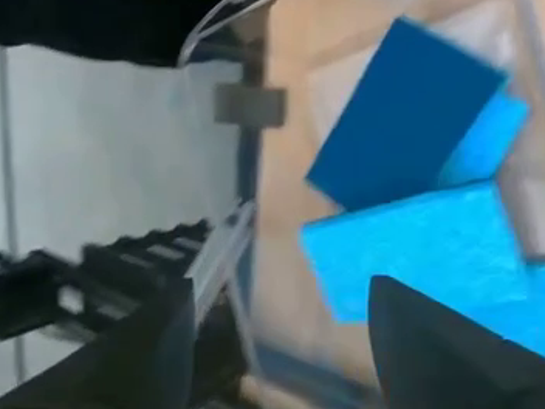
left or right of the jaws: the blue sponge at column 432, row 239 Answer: Right
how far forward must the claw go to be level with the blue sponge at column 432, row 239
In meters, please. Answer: 0.138 meters
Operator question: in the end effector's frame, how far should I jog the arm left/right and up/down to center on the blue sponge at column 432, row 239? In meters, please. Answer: Right: 0.089 meters and down: 0.047 meters
